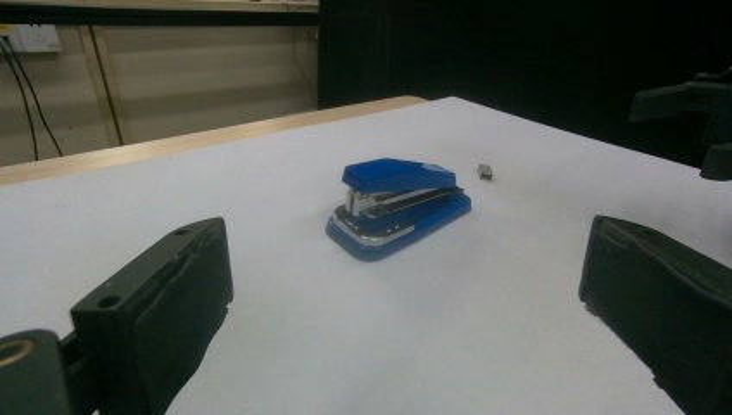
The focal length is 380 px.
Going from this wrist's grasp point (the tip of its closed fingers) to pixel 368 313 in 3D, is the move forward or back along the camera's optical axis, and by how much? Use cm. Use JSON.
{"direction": "forward", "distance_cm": 11.6}

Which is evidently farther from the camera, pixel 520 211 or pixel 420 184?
pixel 520 211

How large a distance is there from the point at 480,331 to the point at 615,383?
2.89 inches

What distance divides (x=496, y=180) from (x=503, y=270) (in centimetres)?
15.7

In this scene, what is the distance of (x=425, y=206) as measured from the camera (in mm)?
317

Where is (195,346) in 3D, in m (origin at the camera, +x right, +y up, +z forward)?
(-0.033, -0.026, 0.071)

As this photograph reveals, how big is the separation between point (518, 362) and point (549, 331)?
0.121 ft

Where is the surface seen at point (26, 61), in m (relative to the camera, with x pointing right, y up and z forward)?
(-0.971, 0.418, 1.066)

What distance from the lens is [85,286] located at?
22.7 cm

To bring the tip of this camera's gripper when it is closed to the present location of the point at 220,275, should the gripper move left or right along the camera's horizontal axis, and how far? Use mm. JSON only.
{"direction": "left", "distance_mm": 41}

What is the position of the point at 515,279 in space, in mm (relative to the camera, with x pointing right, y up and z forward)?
(107, -51, 270)

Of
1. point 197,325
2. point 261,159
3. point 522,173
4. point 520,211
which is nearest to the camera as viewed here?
point 197,325

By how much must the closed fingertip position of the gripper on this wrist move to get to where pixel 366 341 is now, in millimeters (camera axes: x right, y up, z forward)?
(-9, -68, 99)

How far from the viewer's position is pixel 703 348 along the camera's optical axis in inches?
2.38

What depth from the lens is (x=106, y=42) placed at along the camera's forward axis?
1.198 metres

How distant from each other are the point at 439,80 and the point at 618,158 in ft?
2.254

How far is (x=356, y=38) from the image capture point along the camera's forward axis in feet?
4.406

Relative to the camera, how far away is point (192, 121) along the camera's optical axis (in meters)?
1.517

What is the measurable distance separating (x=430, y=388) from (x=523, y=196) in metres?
0.253

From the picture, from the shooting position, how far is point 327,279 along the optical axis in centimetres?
25.3

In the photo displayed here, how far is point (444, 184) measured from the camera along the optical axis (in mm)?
321

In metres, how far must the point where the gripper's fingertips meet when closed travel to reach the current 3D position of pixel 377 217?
0.164

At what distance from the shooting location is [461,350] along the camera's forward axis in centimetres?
21.2

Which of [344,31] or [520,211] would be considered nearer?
[520,211]

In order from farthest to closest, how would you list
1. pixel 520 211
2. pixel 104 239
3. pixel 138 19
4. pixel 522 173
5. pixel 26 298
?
pixel 138 19 → pixel 522 173 → pixel 520 211 → pixel 104 239 → pixel 26 298

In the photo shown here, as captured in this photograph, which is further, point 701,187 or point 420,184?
point 701,187
